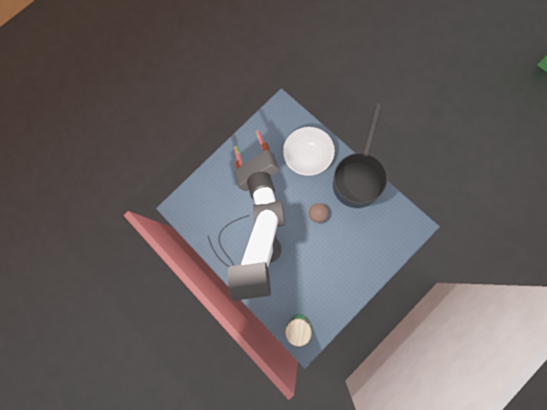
The distance from the camera to the ball at <318, 213> is 118 centimetres.
The camera sees the pot at <361, 173> at a depth of 125 centimetres.
The pot at <361, 173> lies at a distance from the ball at <318, 213> of about 22 centimetres.
The depth of the bowl at <308, 151> is 129 centimetres.
In this image, the depth of point <292, 307> is roughly 119 centimetres.
